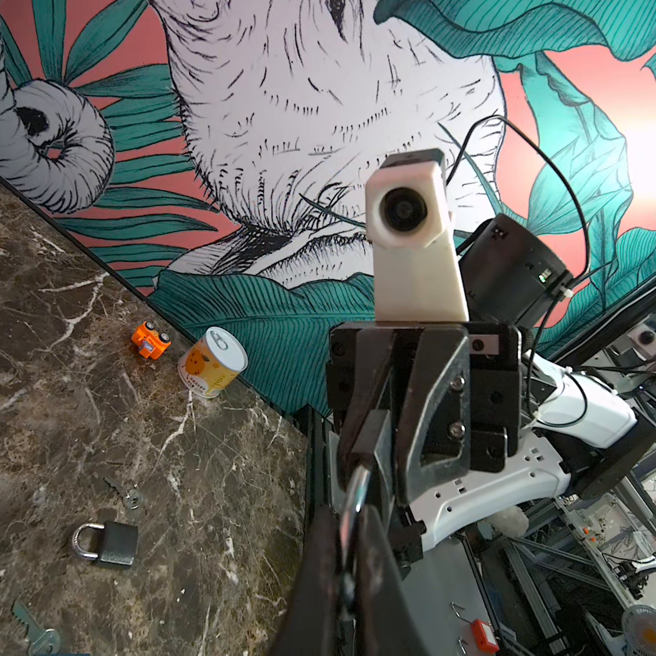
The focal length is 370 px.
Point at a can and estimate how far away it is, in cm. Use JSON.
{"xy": [212, 361], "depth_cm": 50.4}
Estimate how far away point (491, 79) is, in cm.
54.7
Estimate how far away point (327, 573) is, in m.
0.070
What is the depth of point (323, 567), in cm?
7.1
